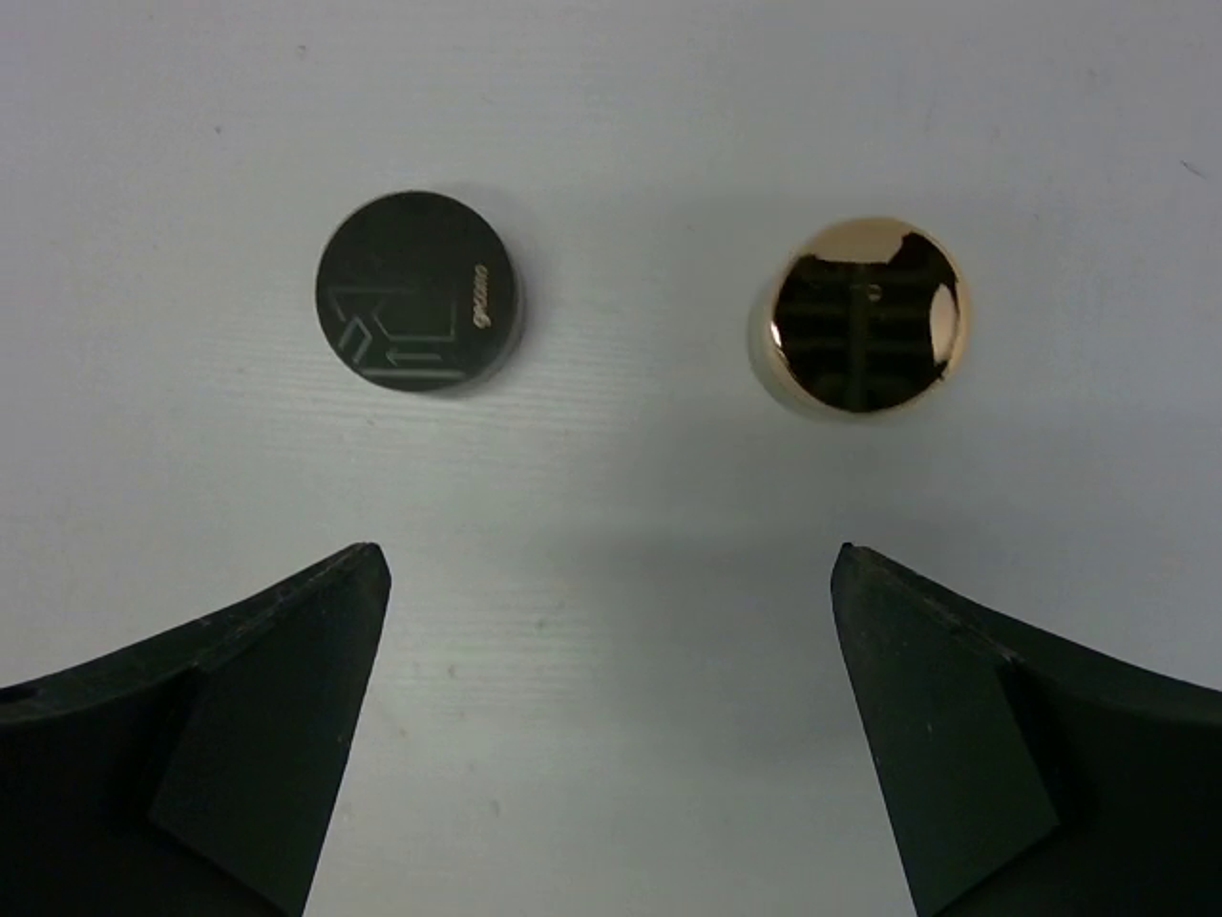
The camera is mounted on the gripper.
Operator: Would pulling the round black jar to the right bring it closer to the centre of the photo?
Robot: yes
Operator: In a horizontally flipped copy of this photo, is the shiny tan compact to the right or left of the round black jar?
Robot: left
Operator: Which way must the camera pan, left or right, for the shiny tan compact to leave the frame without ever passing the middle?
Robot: left
